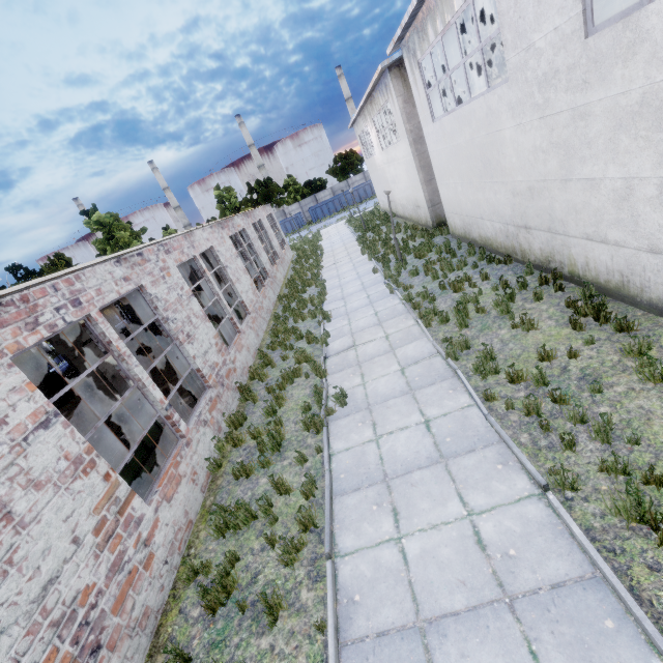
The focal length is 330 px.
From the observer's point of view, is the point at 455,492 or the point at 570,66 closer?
the point at 455,492

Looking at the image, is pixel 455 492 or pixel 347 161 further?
pixel 347 161

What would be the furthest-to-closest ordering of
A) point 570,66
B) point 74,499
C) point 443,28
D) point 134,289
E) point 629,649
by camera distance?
point 443,28, point 134,289, point 570,66, point 74,499, point 629,649

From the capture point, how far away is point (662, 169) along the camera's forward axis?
5160mm

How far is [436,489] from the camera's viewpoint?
507cm

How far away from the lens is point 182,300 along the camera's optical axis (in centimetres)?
930

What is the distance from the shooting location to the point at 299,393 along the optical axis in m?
9.16

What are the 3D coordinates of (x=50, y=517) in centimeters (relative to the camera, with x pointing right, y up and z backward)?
(-356, -236, -420)

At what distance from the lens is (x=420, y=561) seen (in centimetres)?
429

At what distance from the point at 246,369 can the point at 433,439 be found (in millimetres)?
7460

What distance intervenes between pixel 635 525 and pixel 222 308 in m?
11.5

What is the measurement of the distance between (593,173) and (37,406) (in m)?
10.2

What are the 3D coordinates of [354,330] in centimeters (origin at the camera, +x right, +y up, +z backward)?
(79, 2, -1124)

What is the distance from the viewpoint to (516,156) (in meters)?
8.61

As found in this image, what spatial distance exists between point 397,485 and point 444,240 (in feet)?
43.9

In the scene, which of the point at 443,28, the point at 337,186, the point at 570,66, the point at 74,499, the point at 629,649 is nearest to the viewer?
the point at 629,649

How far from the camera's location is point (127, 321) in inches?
995

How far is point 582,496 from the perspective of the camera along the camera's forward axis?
4.19m

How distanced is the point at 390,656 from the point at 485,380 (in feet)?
15.4

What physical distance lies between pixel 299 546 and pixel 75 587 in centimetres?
288

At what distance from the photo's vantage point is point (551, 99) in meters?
6.75

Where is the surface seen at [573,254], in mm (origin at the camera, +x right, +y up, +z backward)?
(5800, 1851, -7949)

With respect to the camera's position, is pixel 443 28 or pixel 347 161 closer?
pixel 443 28
